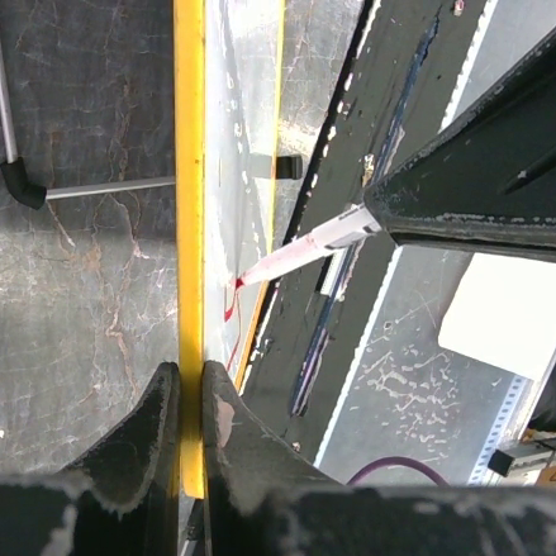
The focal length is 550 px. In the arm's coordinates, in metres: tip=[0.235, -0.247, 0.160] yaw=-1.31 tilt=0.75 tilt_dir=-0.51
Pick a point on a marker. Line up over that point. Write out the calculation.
Marker: pixel (352, 224)
Spot straight below the gripper: (23, 250)
Offset right in the image ≈ 0.058 m
Offset up in the image ≈ 0.033 m
Image right, in the arm's axes = (cos(yaw), sin(yaw)) = (cos(-1.31), sin(-1.31)) = (0.258, -0.966)
Image up, in the arm's axes = (-sin(yaw), cos(yaw)) = (0.966, 0.258)
Move = offset right × image right + offset up × image up = 0.058 × (0.258, -0.966) + 0.033 × (0.966, 0.258) = (0.047, -0.048) m
New position = tip + move = (0.235, -0.247) + (0.047, -0.048) = (0.282, -0.295) m
Distance to move = √(0.047² + (-0.048)²) = 0.067 m
Lined up to begin with (within 0.02 m)? 0.067 ≥ 0.02, so no
